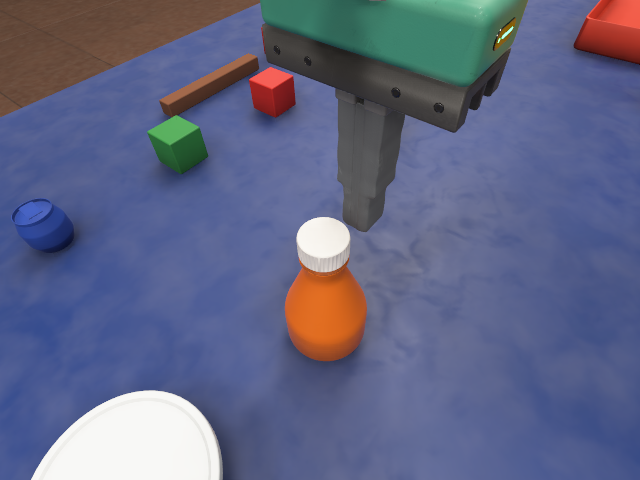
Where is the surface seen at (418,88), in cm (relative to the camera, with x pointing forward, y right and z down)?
(16.0, 4.1, -6.3)

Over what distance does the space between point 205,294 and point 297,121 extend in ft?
0.958

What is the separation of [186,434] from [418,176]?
35.5cm

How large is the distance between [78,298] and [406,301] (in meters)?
0.305

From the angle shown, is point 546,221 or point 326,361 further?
point 546,221

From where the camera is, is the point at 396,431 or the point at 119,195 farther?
the point at 119,195

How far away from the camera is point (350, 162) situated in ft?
0.759

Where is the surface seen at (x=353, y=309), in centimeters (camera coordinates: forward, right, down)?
(27.9, 2.4, 5.1)

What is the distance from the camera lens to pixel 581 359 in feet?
1.010

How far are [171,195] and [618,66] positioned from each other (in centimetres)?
70.7

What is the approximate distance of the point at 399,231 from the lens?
1.316 feet

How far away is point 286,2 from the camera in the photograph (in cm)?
17.4

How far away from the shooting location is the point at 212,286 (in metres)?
0.364

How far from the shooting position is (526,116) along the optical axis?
0.529m

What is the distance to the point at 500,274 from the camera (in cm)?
36.3

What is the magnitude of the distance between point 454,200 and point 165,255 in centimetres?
31.6

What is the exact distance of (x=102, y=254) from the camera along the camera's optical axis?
0.393 m

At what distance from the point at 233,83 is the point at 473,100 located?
1.705 ft

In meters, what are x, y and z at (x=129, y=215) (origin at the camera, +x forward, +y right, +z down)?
(0.428, -0.213, -0.027)

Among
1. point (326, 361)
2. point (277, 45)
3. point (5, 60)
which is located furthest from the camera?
point (5, 60)

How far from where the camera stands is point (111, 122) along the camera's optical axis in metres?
0.550

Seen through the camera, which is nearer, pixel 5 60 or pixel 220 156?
pixel 220 156

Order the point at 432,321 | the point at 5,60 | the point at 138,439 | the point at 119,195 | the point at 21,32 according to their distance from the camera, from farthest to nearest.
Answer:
the point at 21,32
the point at 5,60
the point at 119,195
the point at 432,321
the point at 138,439
